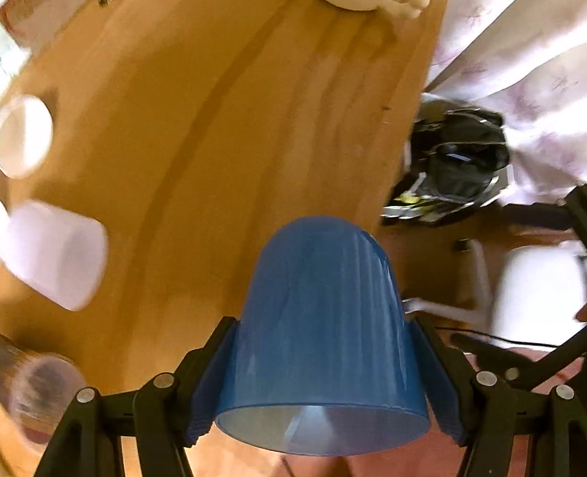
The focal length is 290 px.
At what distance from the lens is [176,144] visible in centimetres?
20.9

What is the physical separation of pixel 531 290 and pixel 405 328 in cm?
65.6

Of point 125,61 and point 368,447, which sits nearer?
point 368,447

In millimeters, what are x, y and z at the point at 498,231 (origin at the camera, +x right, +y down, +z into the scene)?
(869, -34, 1021)

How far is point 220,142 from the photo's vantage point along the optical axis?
0.212 meters

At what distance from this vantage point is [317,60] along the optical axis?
0.231 m

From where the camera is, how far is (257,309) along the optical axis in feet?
0.328

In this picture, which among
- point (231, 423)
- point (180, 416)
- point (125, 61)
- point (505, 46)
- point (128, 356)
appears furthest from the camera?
point (505, 46)

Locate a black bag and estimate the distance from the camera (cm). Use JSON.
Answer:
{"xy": [454, 165], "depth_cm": 55.8}

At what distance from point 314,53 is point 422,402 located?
27.4cm

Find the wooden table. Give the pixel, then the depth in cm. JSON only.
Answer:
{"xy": [208, 128], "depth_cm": 21.3}

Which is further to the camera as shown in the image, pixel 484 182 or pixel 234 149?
pixel 484 182

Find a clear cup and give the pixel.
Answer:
[41, 384]

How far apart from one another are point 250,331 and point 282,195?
13.2 centimetres

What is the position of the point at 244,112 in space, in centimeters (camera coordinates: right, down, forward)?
(-4.1, -10.1, 21.7)

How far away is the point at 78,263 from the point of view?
181 mm

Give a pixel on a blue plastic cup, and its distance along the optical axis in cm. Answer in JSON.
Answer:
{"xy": [321, 327], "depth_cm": 8.8}

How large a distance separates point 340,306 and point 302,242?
0.094ft

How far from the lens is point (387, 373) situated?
8.1 cm

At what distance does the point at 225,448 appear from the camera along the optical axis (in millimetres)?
182

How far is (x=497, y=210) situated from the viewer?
1027 millimetres
